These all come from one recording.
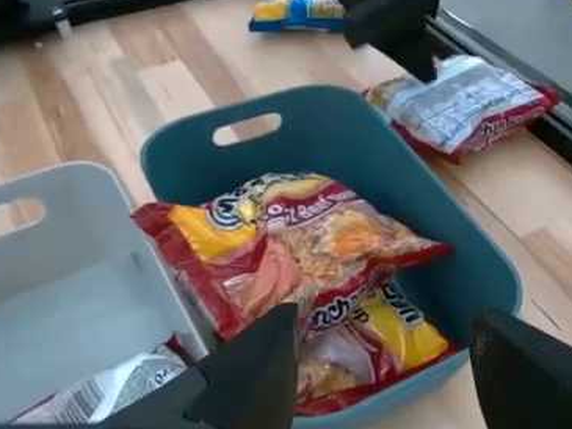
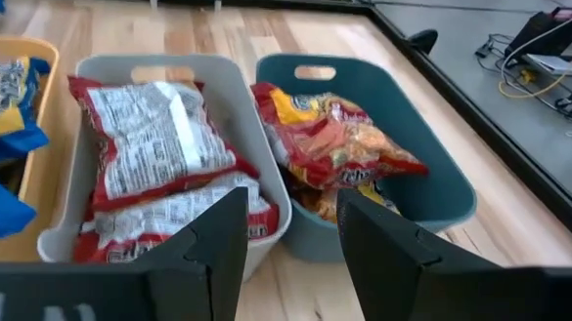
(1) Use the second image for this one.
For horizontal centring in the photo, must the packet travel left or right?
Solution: right
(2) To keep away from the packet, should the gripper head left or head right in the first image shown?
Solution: left
